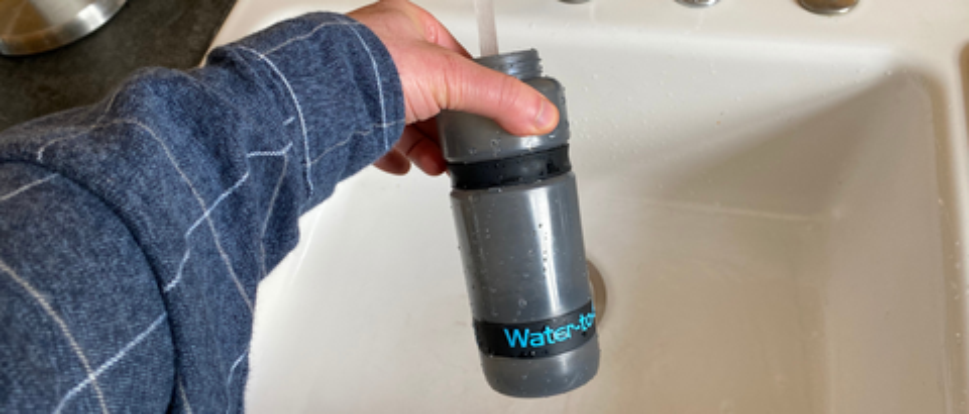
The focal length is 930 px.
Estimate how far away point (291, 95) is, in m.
0.513
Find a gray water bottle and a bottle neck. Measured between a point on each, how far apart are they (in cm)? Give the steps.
Gray water bottle: at (523, 245), depth ≈ 57.3 cm
Bottle neck: at (515, 63), depth ≈ 56.8 cm
Gap in the image plane ≈ 11.2 cm
Depth gap = 57.3 - 56.8 = 0.5 cm
Straight-line distance = √(gap in the image plane² + depth gap²) = √(11.2² + 0.5²) = 11.2 cm
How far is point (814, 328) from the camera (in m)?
0.702
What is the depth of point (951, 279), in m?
0.530
